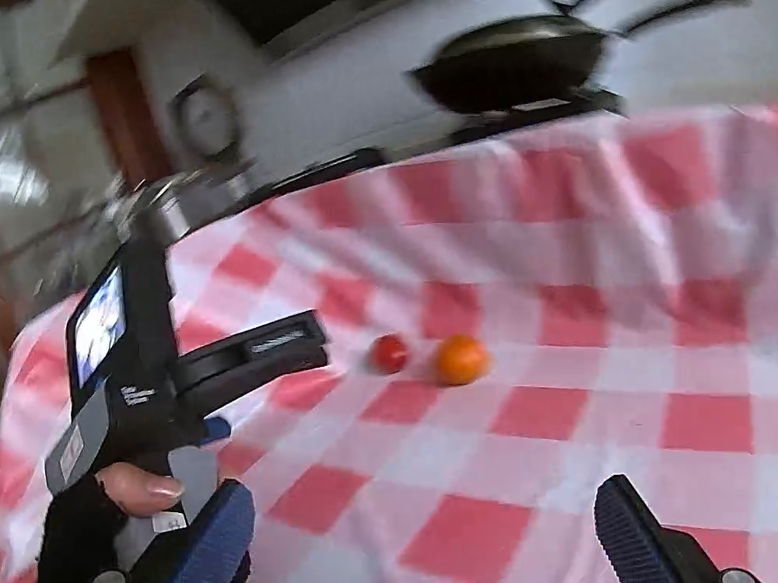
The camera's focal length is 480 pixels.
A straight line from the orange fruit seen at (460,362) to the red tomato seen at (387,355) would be 8 centimetres long.
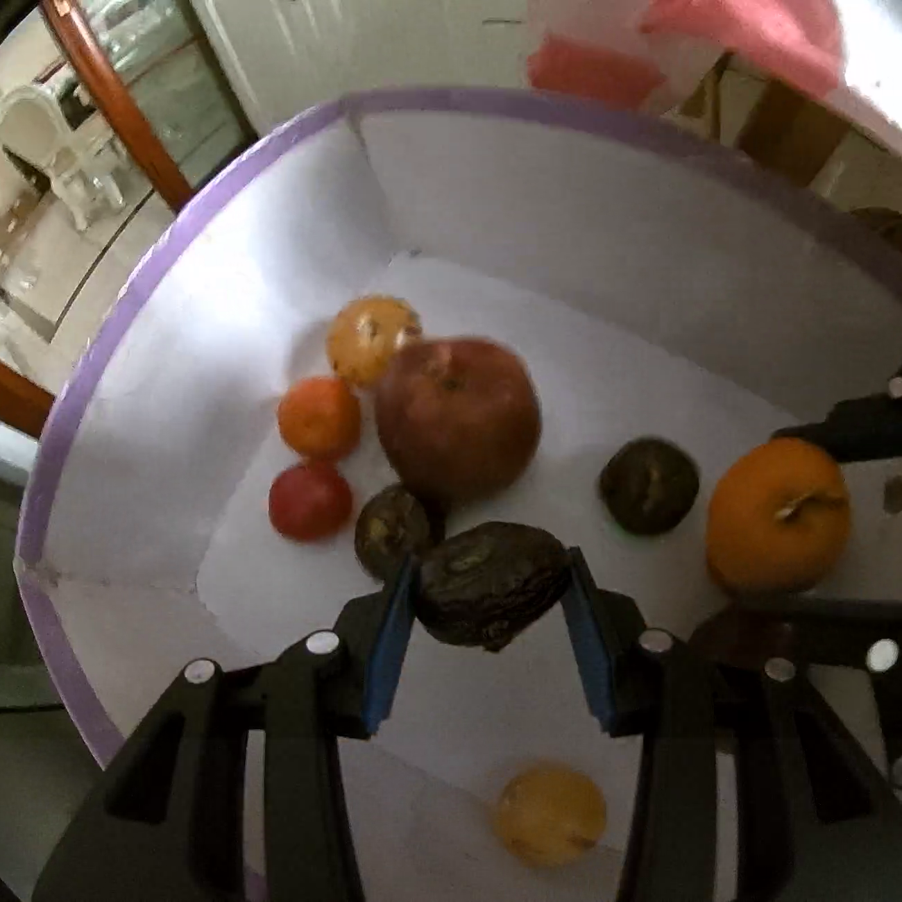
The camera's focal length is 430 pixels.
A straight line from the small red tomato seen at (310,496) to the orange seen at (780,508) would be 17 centimetres long.
